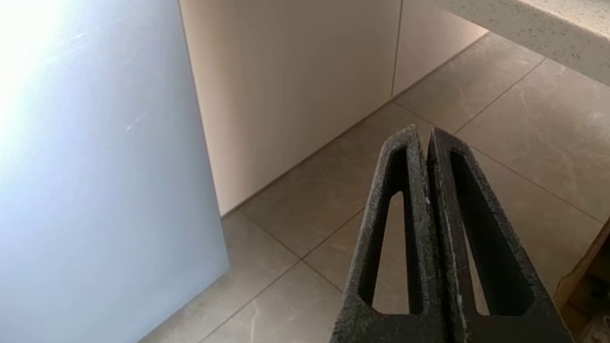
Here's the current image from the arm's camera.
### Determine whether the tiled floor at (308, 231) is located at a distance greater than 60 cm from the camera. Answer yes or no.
yes

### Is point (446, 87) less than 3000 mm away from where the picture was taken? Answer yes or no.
yes

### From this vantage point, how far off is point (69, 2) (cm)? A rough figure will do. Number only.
69

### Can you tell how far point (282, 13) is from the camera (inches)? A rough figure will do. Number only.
41

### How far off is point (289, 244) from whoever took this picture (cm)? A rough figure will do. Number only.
130

